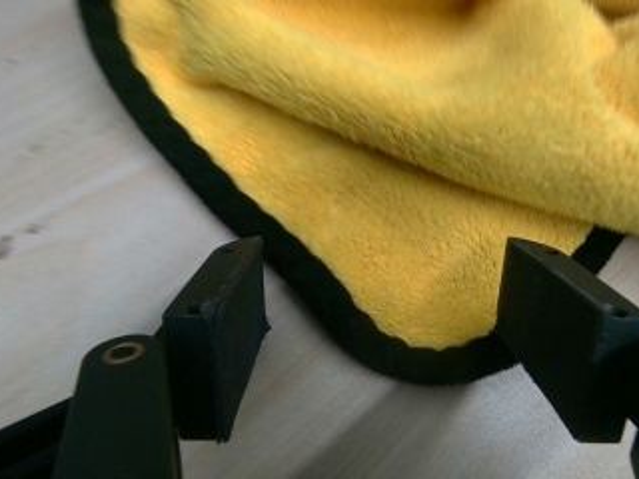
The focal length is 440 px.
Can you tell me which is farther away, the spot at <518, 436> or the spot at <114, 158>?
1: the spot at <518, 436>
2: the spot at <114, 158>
2
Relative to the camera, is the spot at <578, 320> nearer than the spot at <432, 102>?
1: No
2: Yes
2
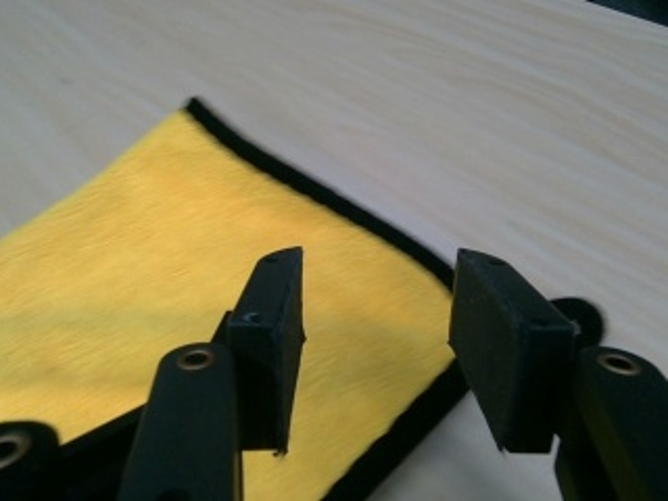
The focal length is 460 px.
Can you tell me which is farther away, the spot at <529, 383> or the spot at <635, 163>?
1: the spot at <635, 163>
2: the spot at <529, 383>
1
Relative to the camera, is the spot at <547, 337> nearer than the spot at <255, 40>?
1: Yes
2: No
1
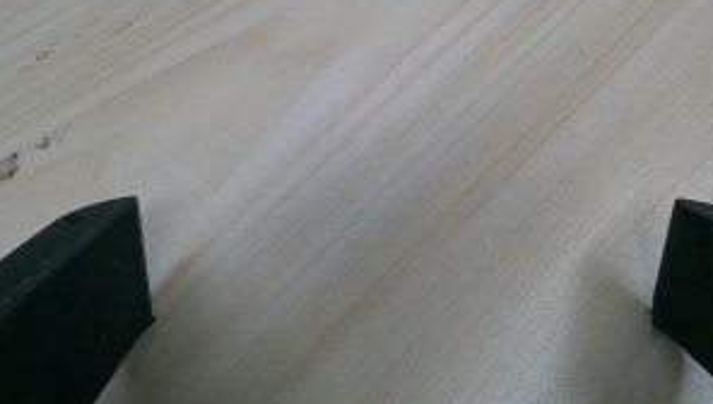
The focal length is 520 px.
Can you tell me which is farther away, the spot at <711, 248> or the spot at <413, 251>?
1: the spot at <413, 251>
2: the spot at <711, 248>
1
